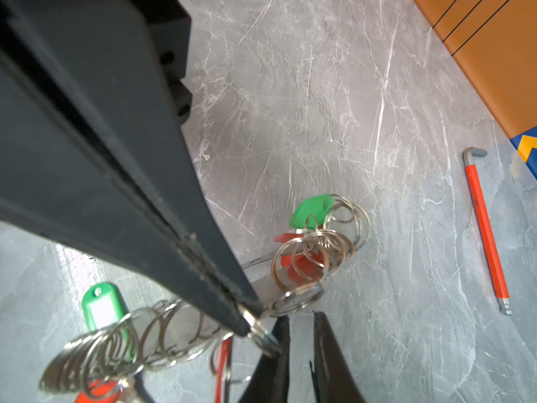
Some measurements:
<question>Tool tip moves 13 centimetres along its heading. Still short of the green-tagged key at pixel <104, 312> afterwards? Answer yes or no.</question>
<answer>no</answer>
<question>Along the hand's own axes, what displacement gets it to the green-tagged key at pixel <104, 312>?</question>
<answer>15.1 centimetres left; 6.9 centimetres down; 5.8 centimetres forward</answer>
